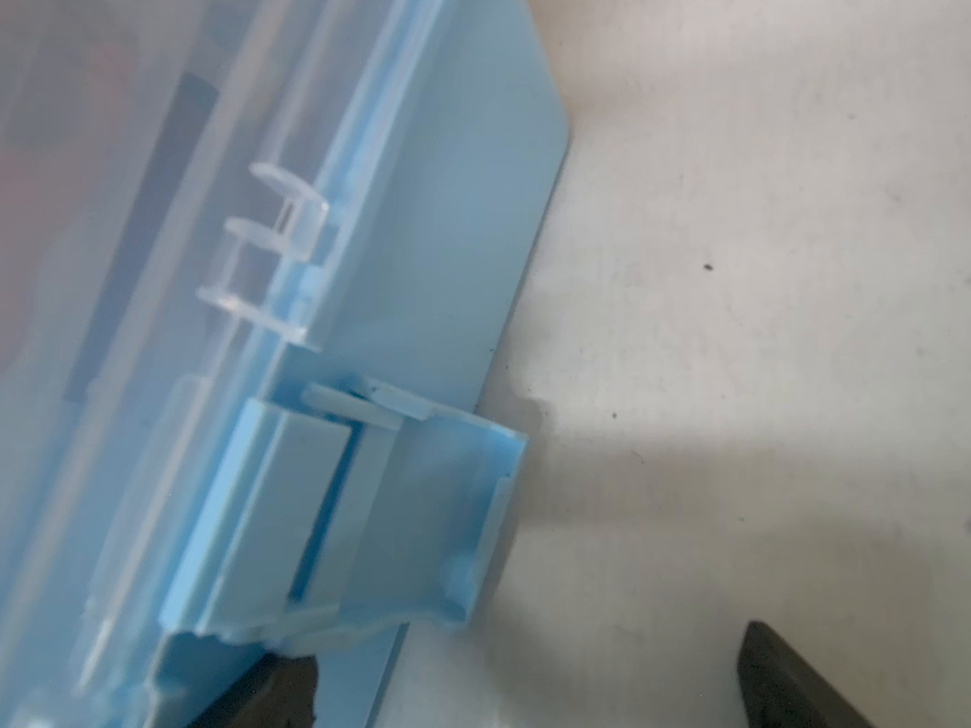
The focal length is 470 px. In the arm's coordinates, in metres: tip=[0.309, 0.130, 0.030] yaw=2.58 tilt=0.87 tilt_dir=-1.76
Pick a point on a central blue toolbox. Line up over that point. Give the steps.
Central blue toolbox: pixel (192, 201)
Spot straight below the gripper: (545, 644)
Error right in the image ~ -0.024 m
Error up in the image ~ 0.064 m
Image right, in the arm's axes = (cos(yaw), sin(yaw)) = (cos(2.58), sin(2.58)) = (-0.846, 0.533)
Image up, in the arm's axes = (-sin(yaw), cos(yaw)) = (-0.533, -0.846)
Move = error right * image right + error up * image up = -0.024 * (-0.846, 0.533) + 0.064 * (-0.533, -0.846) = (-0.014, -0.067) m
Target = tip + move = (0.309, 0.130) + (-0.014, -0.067) = (0.295, 0.063) m
Distance to move = sqrt((-0.014)**2 + (-0.067)**2) = 0.068 m
Lined up before moving (within 0.02 m)? 0.068 >= 0.02, so no
